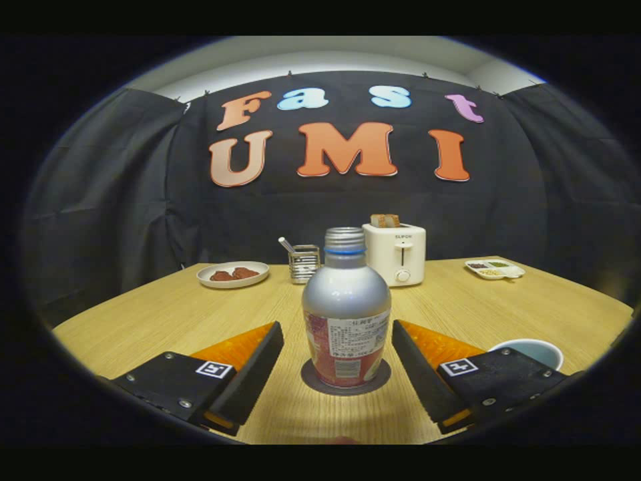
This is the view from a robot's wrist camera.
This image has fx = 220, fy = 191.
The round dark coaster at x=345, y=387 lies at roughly 18 cm from the camera.
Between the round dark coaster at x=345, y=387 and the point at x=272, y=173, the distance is 87 cm.
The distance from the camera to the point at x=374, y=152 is 78 cm.
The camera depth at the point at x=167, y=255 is 90 cm.
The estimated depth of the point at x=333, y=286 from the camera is 16 cm.
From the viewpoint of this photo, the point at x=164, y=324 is 32 cm away.
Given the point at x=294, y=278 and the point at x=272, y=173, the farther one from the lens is the point at x=272, y=173.
